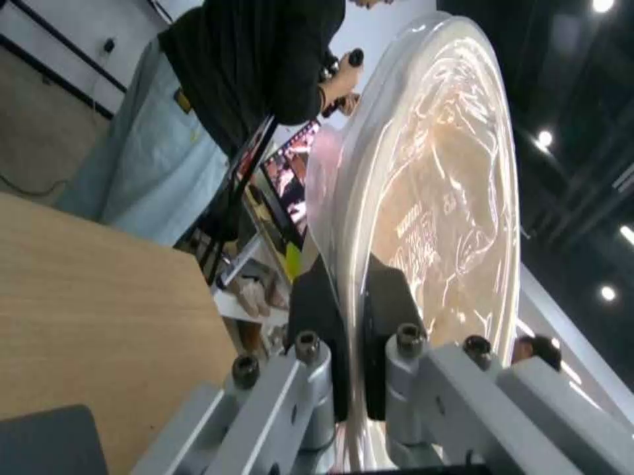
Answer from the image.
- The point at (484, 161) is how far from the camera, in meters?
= 0.189
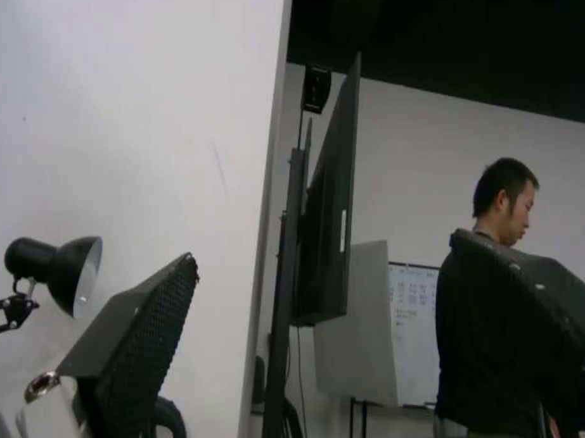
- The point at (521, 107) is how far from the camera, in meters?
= 3.174
